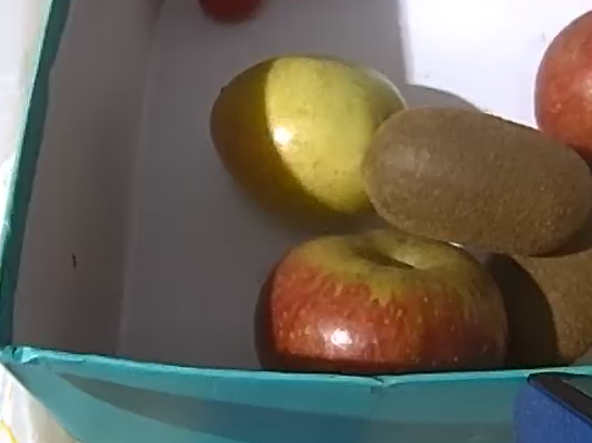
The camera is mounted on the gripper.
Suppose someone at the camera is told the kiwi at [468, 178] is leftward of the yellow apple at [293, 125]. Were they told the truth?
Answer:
No.
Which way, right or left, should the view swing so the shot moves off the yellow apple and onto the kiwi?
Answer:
Right.
